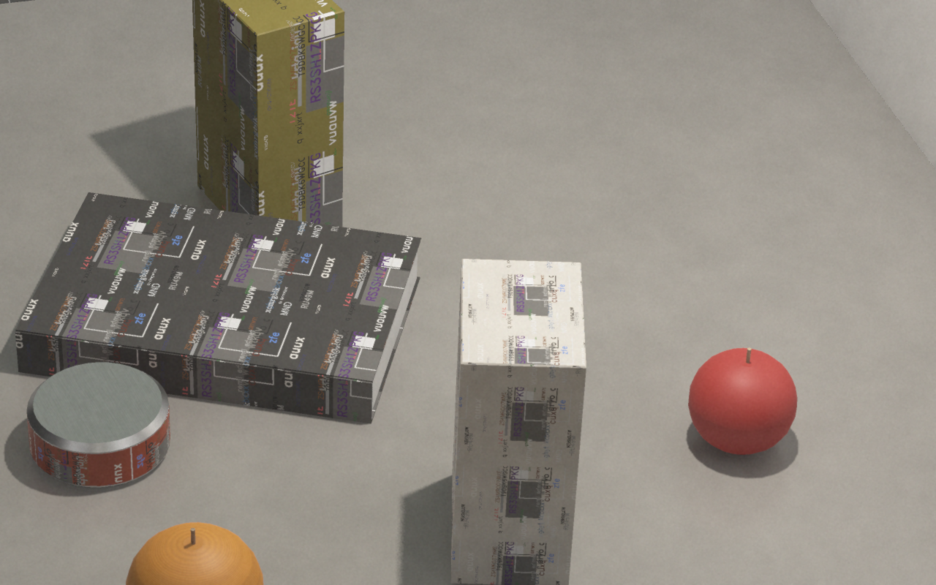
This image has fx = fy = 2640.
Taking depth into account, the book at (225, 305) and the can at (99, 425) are 14 cm apart.
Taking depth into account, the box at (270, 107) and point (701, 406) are 35 cm apart.
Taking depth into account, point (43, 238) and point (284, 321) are 21 cm apart.
